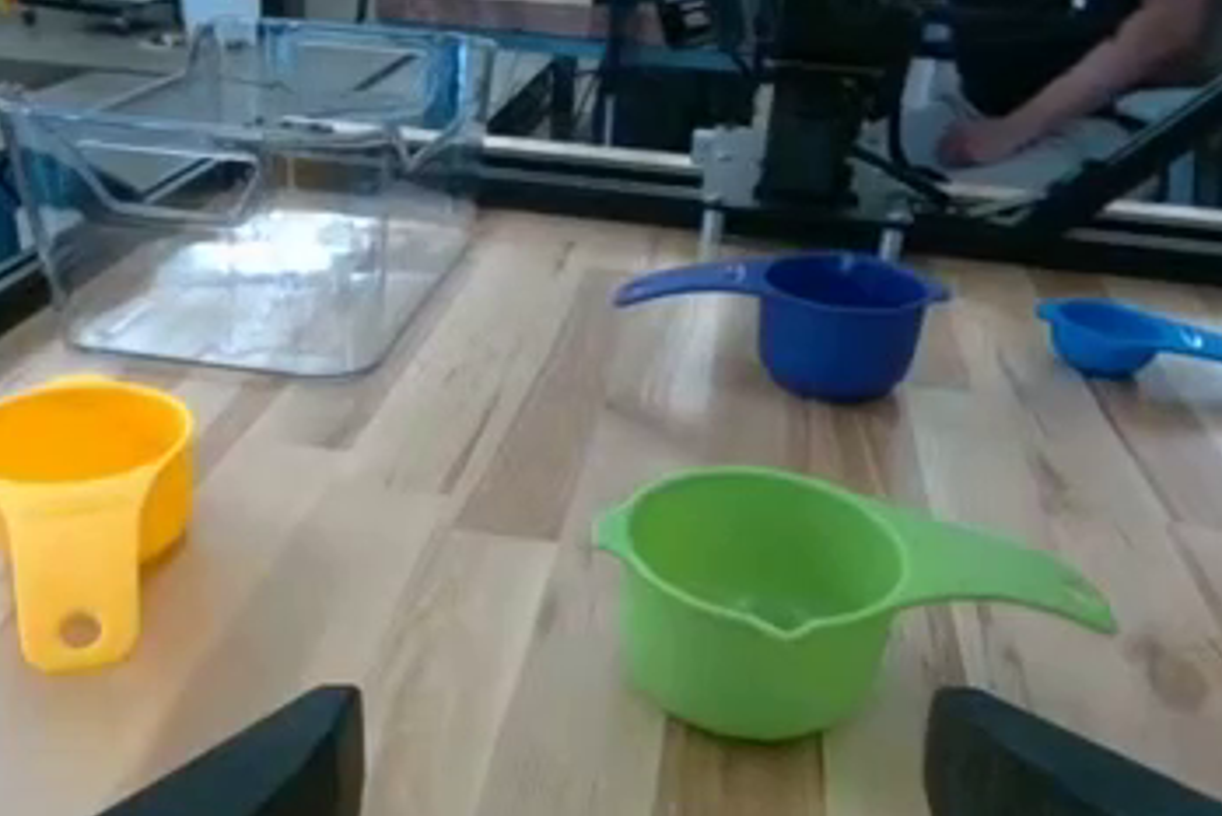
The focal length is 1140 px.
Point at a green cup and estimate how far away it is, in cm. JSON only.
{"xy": [779, 565], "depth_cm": 35.0}
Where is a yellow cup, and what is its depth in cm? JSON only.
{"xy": [71, 450], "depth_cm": 38.5}
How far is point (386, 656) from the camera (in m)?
0.336
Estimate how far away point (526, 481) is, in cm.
42.8
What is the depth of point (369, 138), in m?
0.433
